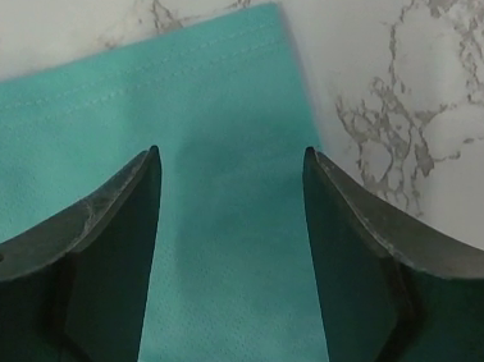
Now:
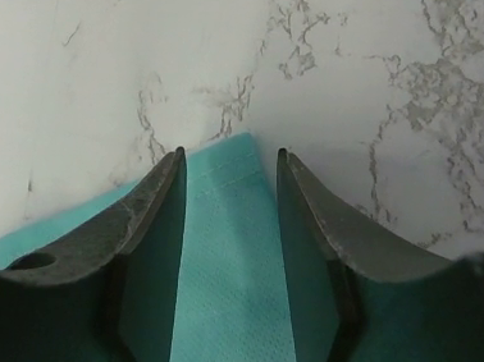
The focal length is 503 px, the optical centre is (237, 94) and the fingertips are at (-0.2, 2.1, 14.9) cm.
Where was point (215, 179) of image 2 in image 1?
[230, 46]
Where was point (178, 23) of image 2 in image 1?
out of view
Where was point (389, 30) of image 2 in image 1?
out of view
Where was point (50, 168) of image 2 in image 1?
[18, 25]
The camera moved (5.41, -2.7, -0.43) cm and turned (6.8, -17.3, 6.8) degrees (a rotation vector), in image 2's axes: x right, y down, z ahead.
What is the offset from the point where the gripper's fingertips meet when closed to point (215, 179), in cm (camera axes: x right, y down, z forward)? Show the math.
Same point in image 1: (230, 46)
Lens distortion: small
Without the rotation = (230, 46) rotated by (-6.8, 17.3, -6.8) degrees = (383, 97)
Shift in x = 383 - 215 = 168 px
Pixels from centre = 383 - 237 = 146 px
Depth = (focal length × move right - pixels from centre × move ahead) / shift = (503 × 5.41 - 146 × (-0.43)) / 168 = (2721.23 - (-62.78)) / 168 = 2784.01 / 168 = 16.6 cm
Right of the camera = (x - centre x) × depth / focal length = (215 - 237) × 16.6 / 503 = -0.7 cm
Down from the camera = (y - centre y) × depth / focal length = (179 - 94) × 16.6 / 503 = 2.8 cm
Offset = (right, down, depth) - fingertips = (-0.7, 2.8, 16.6) - (-0.2, 2.1, 14.9) = (-0.5, 0.7, 1.7) cm
If I closed now, would that point be between the fingertips? maybe
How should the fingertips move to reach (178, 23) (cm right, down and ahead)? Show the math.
Same point in image 1: out of view, so can't triangulate
Depth by eye ≈ 18.9 cm
Right of the camera = (x - centre x) × depth / focal length = (178 - 237) × 18.9 / 503 = -2.2 cm
Down from the camera = (y - centre y) × depth / focal length = (23 - 94) × 18.9 / 503 = -2.7 cm
Offset = (right, down, depth) - fingertips = (-2.2, -2.7, 18.9) - (-0.2, 2.1, 14.9) = (-2.0, -4.8, 4.0) cm
If I closed now, would that point be between the fingertips? no
